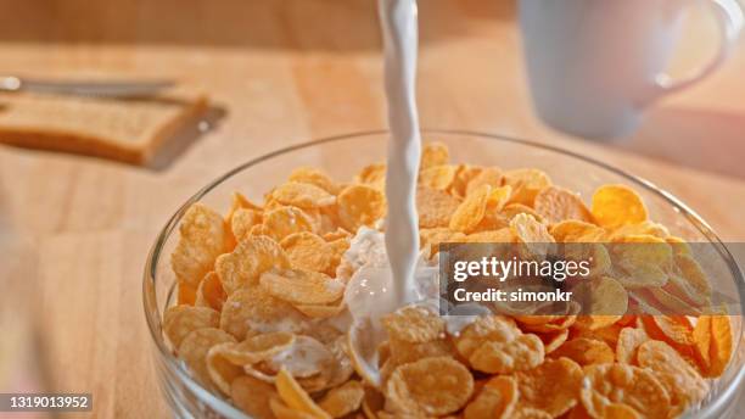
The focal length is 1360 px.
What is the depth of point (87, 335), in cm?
49.2
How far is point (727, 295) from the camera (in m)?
0.402
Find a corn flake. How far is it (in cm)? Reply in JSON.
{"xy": [302, 286], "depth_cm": 39.0}
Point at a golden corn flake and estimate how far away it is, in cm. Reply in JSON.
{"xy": [258, 313], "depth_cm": 38.5}
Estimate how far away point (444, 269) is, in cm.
40.1
